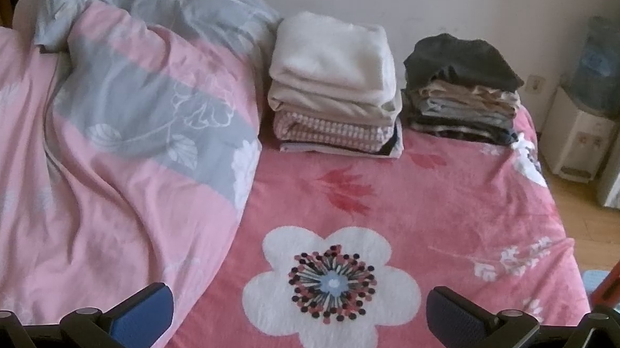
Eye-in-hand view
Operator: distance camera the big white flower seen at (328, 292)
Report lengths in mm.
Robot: around 584 mm
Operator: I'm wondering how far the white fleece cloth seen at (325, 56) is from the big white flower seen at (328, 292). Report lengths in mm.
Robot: around 424 mm
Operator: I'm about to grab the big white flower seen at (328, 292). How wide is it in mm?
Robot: around 237 mm
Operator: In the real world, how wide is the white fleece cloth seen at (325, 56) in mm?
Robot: around 230 mm
